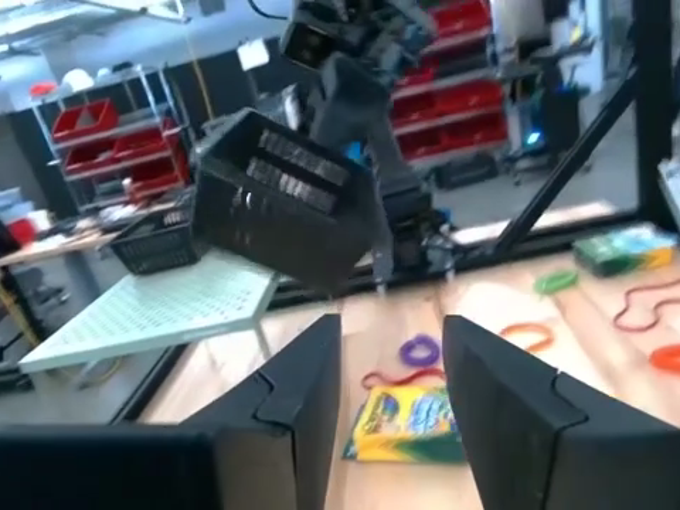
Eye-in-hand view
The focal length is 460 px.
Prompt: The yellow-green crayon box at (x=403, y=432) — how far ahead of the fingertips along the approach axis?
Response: 22.6 cm

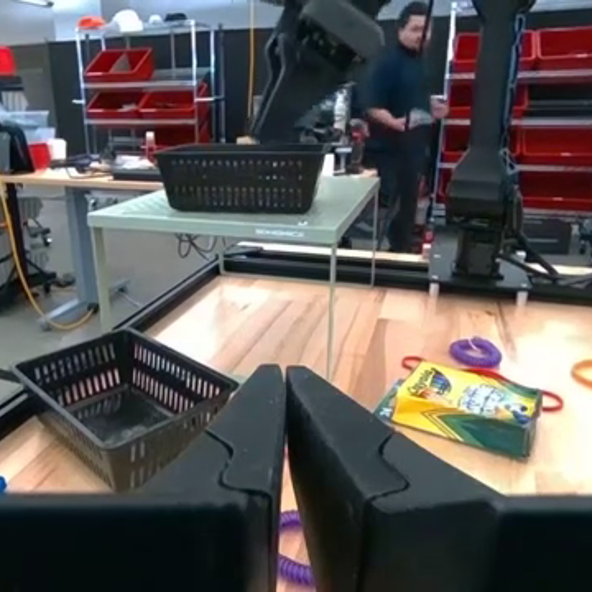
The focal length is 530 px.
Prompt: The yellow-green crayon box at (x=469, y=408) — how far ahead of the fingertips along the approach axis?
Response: 25.6 cm

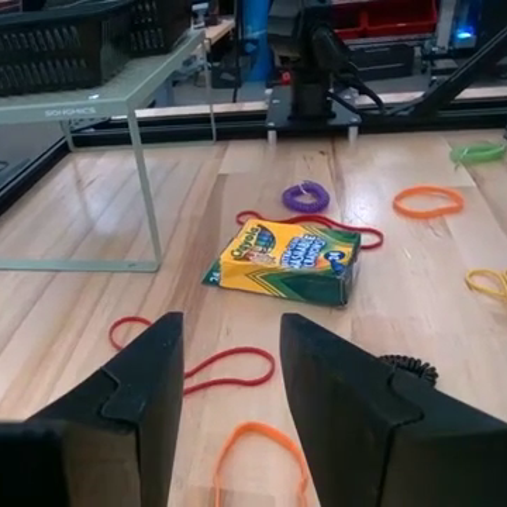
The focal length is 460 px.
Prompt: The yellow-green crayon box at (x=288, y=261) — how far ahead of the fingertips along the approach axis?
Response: 23.6 cm

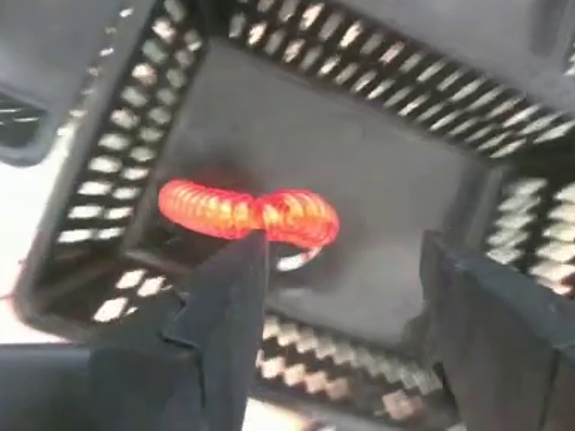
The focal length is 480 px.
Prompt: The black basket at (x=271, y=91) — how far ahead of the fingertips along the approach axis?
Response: 8.2 cm

